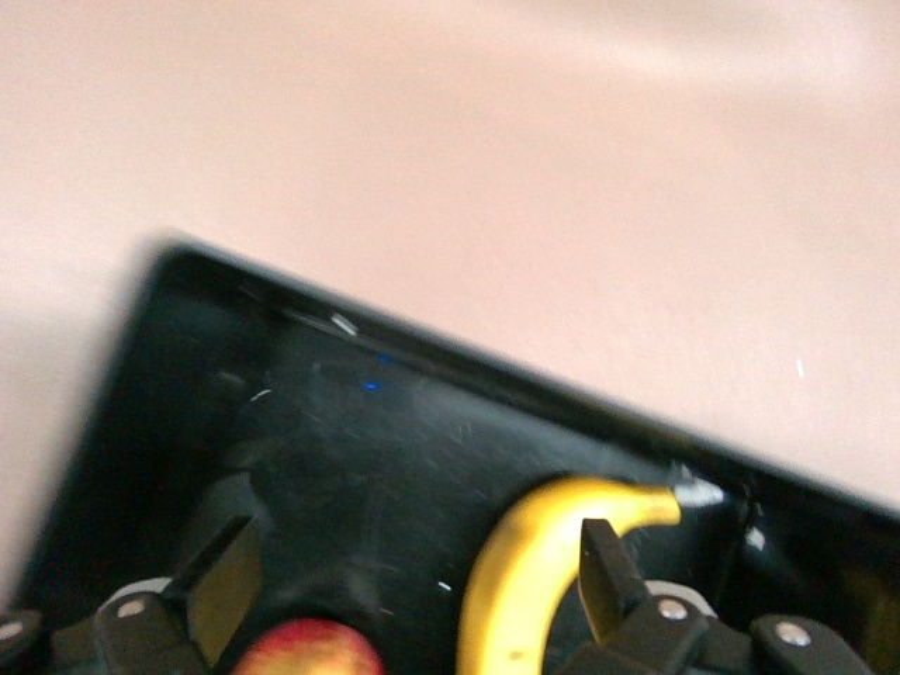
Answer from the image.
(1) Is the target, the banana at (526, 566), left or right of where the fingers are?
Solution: The banana at (526, 566)? right.
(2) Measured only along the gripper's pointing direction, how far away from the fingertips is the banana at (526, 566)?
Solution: 3.7 inches in the pointing direction.
